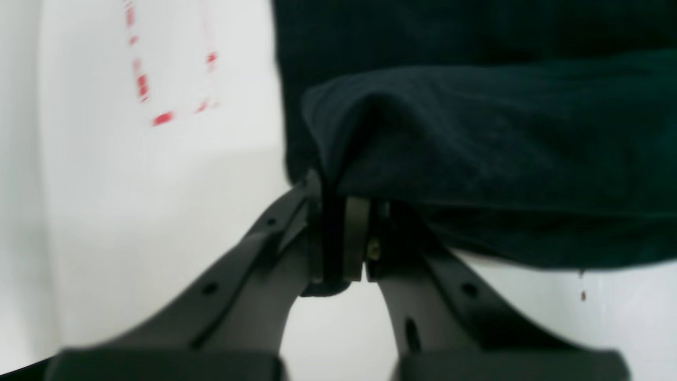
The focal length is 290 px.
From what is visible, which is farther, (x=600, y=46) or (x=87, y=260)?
(x=87, y=260)

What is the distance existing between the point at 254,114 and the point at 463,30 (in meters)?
0.151

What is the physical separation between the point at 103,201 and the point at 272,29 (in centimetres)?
22.1

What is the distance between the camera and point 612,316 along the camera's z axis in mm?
159

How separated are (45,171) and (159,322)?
0.370m

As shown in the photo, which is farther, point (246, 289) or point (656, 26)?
point (656, 26)

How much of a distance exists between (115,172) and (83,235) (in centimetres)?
7.4

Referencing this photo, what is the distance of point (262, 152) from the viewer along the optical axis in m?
0.216

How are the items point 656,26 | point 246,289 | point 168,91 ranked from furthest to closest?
point 168,91
point 656,26
point 246,289

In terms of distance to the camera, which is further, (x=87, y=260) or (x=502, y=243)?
(x=87, y=260)

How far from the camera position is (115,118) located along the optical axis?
0.262 m

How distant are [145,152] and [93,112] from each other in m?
0.079

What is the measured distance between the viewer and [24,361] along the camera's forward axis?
1.000 feet

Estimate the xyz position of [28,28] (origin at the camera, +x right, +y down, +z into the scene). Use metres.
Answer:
(-0.346, -0.181, 0.304)

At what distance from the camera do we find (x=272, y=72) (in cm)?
21.5

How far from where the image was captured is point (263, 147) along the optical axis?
216 millimetres

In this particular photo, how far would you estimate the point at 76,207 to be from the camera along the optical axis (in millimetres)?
277

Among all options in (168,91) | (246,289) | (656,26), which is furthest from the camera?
(168,91)

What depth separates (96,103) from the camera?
0.270 metres

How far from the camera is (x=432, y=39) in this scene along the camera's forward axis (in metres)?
0.169

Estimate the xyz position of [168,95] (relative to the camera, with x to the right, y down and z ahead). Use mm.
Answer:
(-150, -84, 244)

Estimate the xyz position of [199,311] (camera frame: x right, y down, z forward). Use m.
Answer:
(-0.028, 0.023, 0.055)

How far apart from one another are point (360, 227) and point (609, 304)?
0.166 metres
